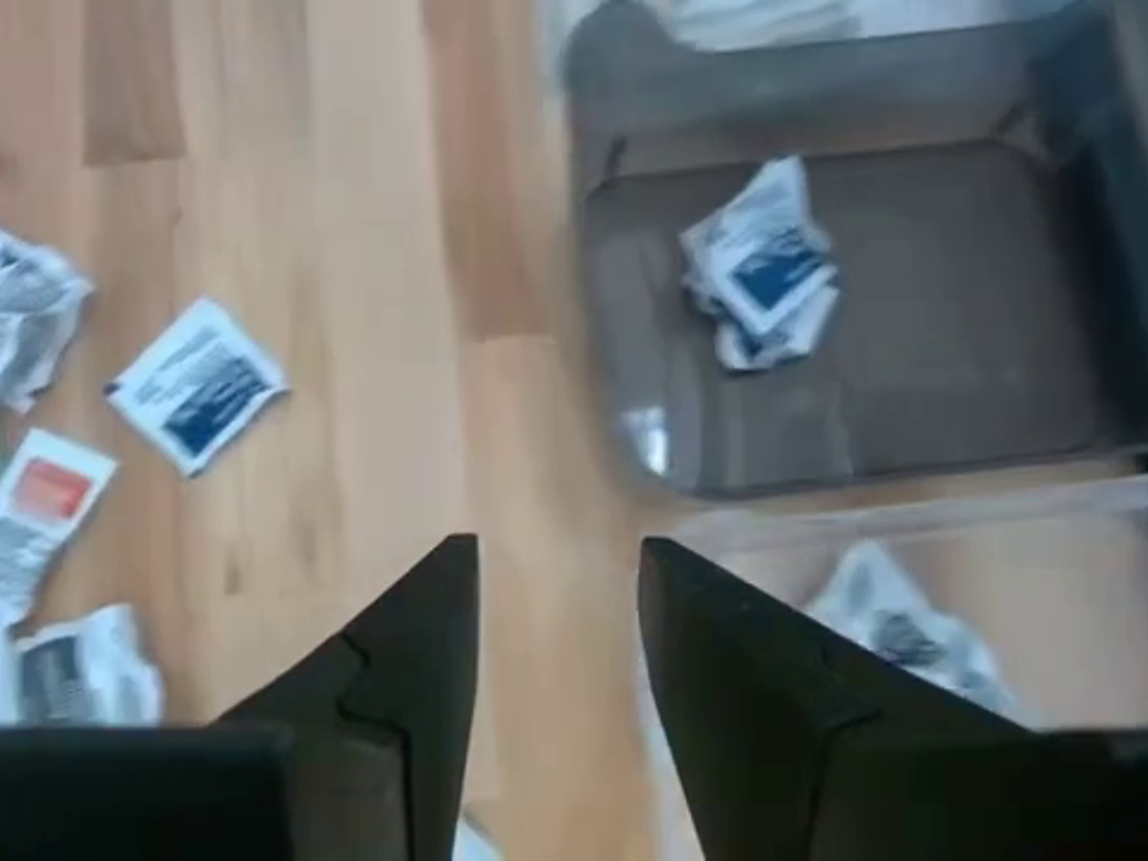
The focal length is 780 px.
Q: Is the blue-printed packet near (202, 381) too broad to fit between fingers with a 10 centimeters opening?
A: nope
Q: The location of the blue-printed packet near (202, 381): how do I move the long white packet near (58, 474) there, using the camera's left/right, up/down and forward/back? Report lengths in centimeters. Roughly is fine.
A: 5 centimeters to the right, 3 centimeters up, 1 centimeter forward
